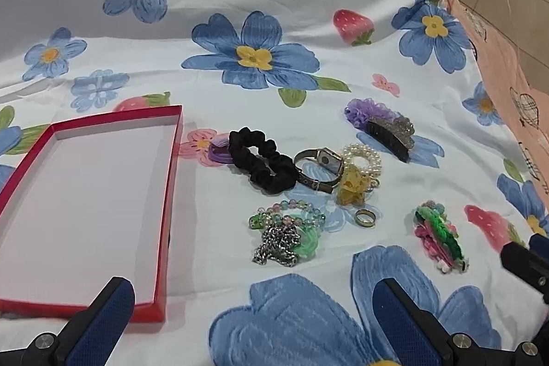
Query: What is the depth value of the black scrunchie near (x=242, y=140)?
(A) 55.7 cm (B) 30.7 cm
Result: B
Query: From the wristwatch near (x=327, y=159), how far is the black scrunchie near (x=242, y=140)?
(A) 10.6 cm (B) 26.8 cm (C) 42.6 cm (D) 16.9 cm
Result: A
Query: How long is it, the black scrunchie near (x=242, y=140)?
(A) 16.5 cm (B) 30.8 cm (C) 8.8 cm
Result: C
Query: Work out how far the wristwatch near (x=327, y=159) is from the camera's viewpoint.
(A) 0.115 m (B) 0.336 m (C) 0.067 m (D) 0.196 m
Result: B
